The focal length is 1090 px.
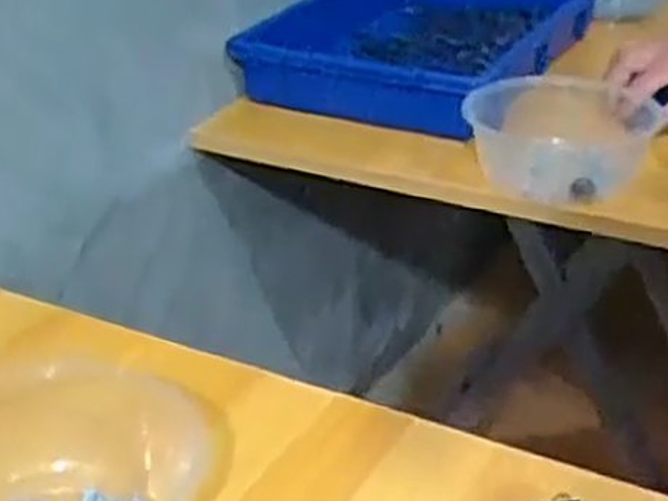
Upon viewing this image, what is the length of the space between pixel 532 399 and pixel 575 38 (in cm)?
40.0

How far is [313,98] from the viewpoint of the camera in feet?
3.08

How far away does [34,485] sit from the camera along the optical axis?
51.3 cm

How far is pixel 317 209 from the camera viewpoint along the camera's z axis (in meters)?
1.16

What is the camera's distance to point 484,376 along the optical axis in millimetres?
1243

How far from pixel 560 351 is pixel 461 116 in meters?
0.39

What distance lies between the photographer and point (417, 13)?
1.04 meters

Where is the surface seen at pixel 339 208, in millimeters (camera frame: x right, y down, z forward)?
(6, -46, 1177)

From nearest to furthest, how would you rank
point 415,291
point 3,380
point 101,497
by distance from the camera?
1. point 101,497
2. point 3,380
3. point 415,291

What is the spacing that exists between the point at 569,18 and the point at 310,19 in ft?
0.87

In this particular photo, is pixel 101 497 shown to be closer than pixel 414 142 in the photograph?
Yes

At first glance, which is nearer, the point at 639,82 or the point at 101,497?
the point at 101,497

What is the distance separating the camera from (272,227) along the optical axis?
111.1 centimetres

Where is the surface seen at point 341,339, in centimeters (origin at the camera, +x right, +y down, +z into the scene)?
(0.8, 10.3, 125.6)

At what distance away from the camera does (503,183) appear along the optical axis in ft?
2.70

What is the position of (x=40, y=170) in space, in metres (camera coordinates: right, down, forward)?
(-0.216, -0.059, 0.793)

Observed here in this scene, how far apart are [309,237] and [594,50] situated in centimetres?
34.2

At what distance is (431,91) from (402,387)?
573 mm

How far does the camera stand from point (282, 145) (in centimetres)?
88.9

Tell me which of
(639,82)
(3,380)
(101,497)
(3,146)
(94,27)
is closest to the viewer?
(101,497)

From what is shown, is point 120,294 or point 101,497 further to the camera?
point 120,294

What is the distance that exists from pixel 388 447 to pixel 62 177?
0.39m

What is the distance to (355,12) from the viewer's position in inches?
40.14
